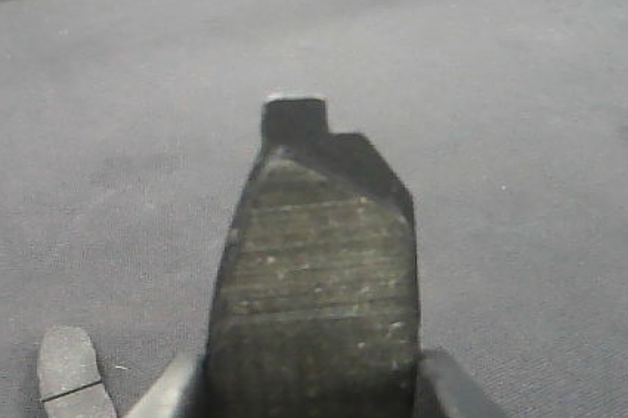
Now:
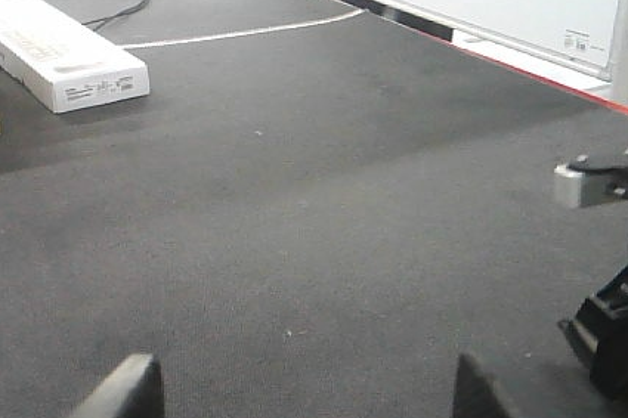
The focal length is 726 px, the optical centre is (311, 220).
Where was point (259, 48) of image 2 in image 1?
out of view
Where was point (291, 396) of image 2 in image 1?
hidden
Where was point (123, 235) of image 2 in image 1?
[125, 65]
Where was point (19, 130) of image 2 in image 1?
out of view
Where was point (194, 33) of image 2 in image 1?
out of view
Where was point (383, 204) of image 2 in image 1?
[379, 47]
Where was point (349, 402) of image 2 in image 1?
hidden
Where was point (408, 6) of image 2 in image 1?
out of view
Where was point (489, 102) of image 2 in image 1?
out of view
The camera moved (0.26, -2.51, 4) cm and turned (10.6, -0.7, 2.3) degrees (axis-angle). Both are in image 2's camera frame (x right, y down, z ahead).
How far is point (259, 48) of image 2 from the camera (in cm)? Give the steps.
Match in image 1: out of view, so can't triangulate
Depth ≈ 128.4 cm
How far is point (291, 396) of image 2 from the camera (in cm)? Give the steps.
Match in image 1: hidden, so can't triangulate
Depth ≈ 50.1 cm
